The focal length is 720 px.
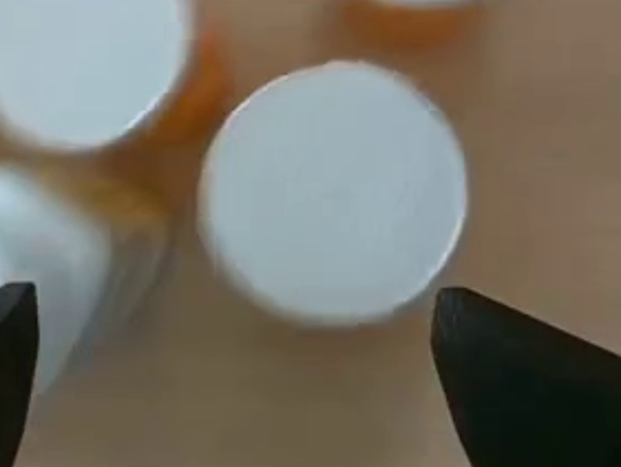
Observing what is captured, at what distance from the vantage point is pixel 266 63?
184 mm

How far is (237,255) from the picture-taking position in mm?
122

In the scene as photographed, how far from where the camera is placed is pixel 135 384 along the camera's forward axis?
0.645ft

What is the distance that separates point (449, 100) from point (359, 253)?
7.4 centimetres

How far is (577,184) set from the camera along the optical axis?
0.18 meters

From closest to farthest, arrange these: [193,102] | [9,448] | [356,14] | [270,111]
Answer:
[9,448], [270,111], [193,102], [356,14]

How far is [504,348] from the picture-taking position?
0.09m

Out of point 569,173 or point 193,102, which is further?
point 569,173

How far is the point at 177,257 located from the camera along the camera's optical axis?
0.19 m

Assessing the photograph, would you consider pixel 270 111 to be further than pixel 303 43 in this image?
No

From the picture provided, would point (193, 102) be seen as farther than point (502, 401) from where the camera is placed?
Yes

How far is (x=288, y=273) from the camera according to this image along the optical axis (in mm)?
123

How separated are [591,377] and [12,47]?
0.346 feet

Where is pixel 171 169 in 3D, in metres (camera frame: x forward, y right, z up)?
(0.189, -0.038, 0.017)

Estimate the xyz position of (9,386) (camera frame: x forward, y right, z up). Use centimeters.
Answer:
(8.7, -3.8, -2.0)

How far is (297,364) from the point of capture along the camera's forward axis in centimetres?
19.2

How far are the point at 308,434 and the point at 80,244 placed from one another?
90 millimetres

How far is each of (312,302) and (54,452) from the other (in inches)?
4.70

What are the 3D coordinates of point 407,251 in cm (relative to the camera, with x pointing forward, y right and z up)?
(12.2, 1.5, -0.3)

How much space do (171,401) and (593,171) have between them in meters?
0.12

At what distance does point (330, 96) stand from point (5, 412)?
0.07 m

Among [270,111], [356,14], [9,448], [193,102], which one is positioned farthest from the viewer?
[356,14]

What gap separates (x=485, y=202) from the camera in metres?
0.18
